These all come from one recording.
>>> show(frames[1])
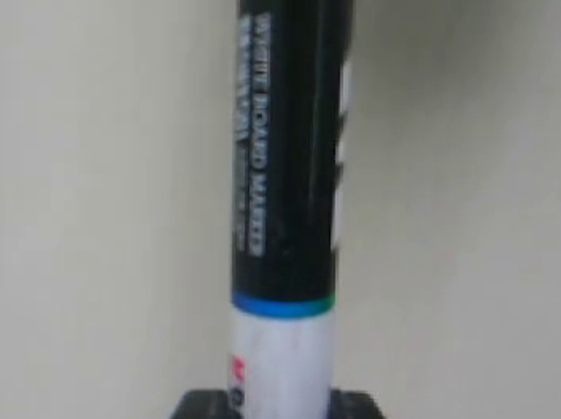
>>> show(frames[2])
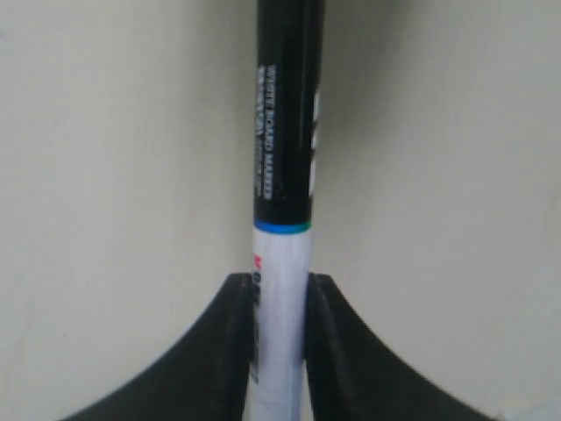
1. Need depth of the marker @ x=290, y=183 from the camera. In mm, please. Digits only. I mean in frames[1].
91
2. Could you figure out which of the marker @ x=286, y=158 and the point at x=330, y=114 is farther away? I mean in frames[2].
point at x=330, y=114
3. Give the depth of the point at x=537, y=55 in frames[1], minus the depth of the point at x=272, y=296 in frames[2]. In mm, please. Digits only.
56
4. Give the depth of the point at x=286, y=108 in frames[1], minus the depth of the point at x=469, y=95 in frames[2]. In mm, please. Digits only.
-43
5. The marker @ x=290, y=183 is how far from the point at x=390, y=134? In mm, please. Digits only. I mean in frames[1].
76
